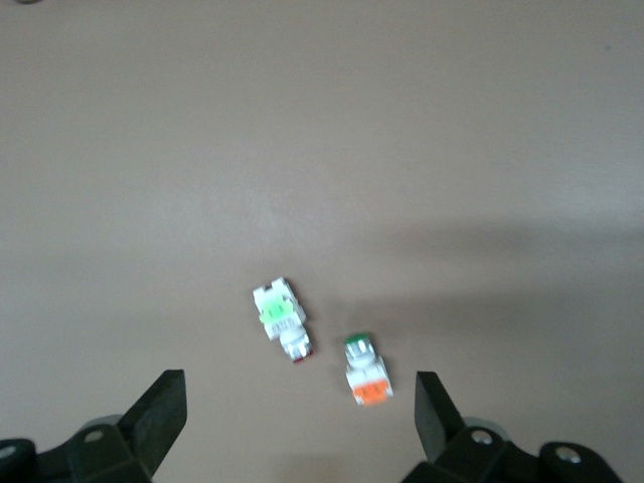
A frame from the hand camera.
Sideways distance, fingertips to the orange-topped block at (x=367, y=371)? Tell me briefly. From here, 5.2 cm right.
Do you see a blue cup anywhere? no
